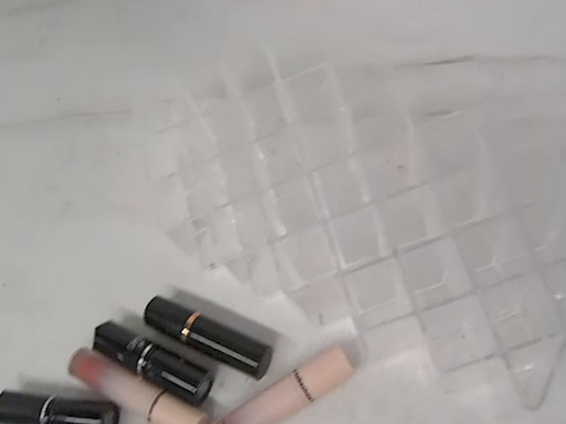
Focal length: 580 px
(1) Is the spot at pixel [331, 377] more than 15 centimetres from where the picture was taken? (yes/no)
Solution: yes
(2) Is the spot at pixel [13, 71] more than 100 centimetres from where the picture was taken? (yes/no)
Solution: no
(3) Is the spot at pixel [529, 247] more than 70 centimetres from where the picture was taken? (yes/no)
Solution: no
